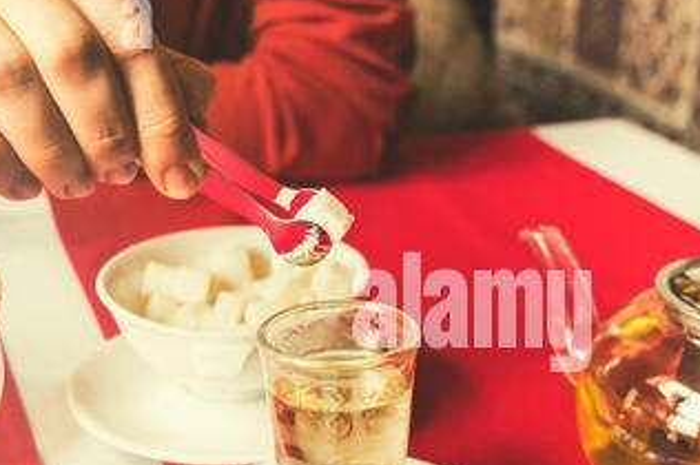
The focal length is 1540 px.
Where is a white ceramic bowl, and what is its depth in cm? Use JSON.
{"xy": [196, 346], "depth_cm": 69.3}
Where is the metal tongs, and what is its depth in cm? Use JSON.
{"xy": [273, 204], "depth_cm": 66.4}
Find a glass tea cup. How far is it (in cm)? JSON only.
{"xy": [340, 426], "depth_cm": 60.8}
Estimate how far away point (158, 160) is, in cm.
63.5
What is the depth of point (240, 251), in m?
0.788
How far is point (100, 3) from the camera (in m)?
0.647
